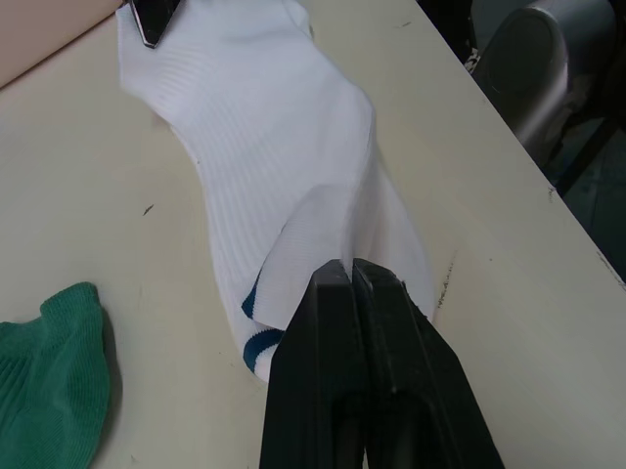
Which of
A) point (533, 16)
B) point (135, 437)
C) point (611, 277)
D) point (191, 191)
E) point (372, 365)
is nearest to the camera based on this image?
point (372, 365)

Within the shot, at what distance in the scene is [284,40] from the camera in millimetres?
193

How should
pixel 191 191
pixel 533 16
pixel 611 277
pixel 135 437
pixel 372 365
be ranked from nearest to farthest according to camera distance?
1. pixel 372 365
2. pixel 611 277
3. pixel 135 437
4. pixel 191 191
5. pixel 533 16

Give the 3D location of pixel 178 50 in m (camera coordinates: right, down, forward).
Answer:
(-0.071, -0.097, 0.206)

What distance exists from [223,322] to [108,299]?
75 mm

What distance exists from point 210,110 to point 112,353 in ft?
0.409

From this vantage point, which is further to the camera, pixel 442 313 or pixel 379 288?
pixel 442 313

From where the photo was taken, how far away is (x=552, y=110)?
0.974 feet

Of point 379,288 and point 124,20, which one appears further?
point 124,20

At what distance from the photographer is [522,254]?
0.116 metres

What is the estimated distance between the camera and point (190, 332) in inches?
6.09

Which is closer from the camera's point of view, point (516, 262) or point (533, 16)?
point (516, 262)

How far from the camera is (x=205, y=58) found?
0.202 m

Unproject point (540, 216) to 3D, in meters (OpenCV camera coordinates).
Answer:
(0.071, -0.005, 0.119)

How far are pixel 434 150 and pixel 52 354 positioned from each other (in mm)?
188

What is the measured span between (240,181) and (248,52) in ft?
0.239

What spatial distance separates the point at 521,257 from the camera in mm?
116

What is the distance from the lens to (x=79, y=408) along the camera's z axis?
5.77 inches

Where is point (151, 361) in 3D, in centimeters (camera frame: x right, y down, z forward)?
(-6.6, 5.3, 15.7)

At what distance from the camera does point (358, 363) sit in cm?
6.0

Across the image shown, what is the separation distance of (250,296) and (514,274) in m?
0.083

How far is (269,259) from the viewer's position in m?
0.123

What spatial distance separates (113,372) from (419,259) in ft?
0.442
